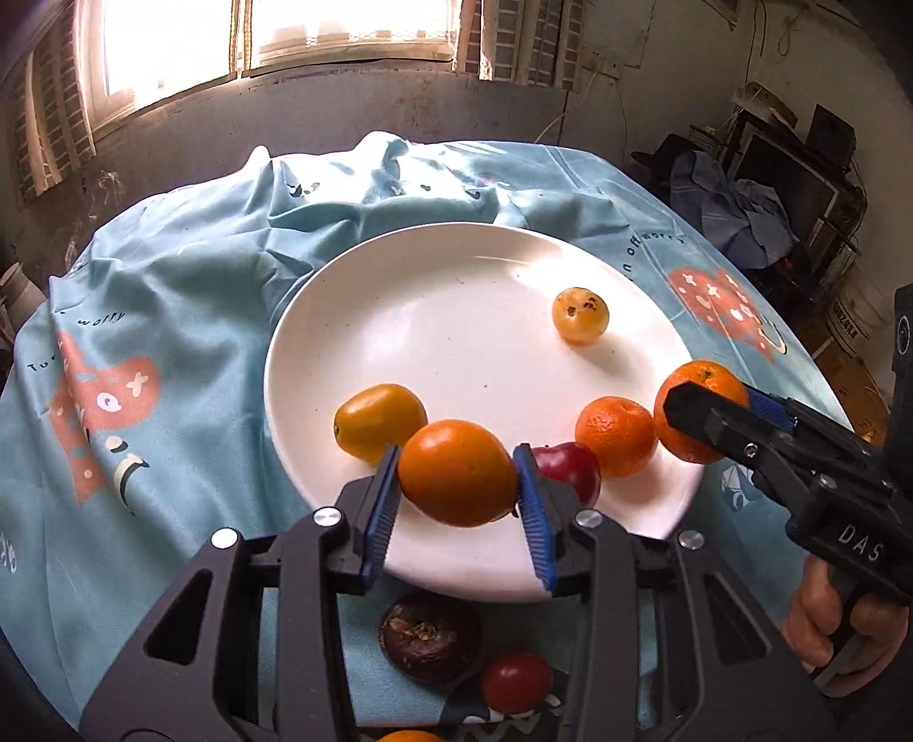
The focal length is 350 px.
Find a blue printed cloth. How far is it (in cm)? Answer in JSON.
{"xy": [172, 274], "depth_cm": 19.5}
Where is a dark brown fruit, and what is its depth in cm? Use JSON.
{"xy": [428, 637], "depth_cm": 10.5}
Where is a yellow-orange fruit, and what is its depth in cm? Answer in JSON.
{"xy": [380, 423], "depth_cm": 14.4}
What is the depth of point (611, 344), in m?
0.234
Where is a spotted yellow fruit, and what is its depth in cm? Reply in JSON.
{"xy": [580, 314], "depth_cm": 21.1}
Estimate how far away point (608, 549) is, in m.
0.064
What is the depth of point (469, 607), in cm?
11.9
